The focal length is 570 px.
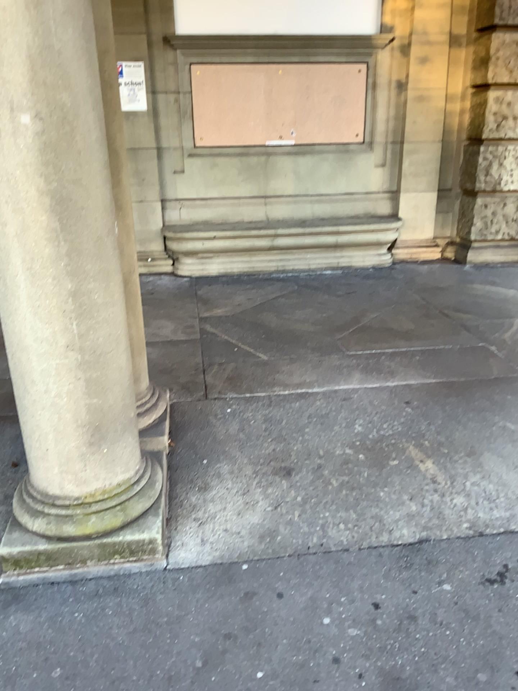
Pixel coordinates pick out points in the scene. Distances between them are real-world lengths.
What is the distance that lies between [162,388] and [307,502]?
4.18ft

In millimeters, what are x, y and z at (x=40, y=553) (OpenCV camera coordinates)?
(-787, 779, 2061)

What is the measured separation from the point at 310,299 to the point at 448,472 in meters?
2.58

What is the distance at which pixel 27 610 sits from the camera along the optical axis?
190 cm

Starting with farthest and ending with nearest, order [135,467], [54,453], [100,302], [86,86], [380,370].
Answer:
[380,370]
[135,467]
[54,453]
[100,302]
[86,86]

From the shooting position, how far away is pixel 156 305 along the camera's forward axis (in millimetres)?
4828

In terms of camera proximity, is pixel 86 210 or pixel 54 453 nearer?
pixel 86 210

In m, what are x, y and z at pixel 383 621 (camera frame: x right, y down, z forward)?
(0.40, 0.91, 1.82)

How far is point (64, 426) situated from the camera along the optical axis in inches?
77.0

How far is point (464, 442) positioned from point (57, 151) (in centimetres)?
219

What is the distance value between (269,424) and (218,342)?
1179 millimetres

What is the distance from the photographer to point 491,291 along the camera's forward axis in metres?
4.96

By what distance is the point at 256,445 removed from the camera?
278 centimetres

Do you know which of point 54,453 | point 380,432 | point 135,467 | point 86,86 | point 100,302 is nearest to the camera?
point 86,86

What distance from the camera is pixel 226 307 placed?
15.5 feet

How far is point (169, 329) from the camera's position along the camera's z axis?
14.0 ft

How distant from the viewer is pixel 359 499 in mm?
2385

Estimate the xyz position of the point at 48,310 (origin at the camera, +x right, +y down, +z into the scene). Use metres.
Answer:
(-0.67, -0.09, 1.81)

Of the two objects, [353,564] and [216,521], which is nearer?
[353,564]

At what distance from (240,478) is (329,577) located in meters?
0.67

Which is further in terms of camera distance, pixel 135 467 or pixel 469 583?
pixel 135 467

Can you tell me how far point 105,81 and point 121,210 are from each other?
39 cm

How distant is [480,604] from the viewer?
1870 mm
